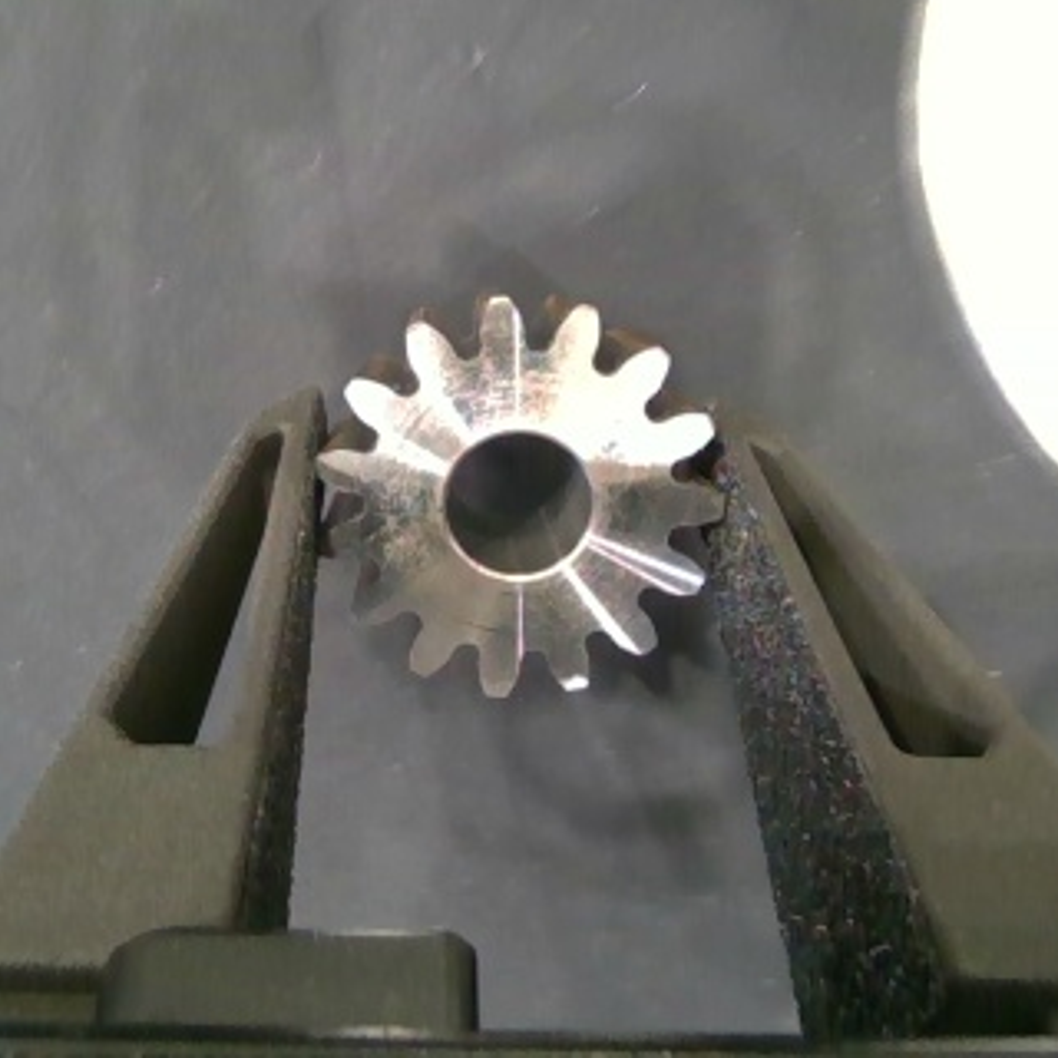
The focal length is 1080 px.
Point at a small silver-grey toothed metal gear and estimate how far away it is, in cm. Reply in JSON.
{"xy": [490, 418], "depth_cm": 11.9}
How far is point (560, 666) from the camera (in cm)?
12.5
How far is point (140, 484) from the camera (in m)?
0.15
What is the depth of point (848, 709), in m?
0.08
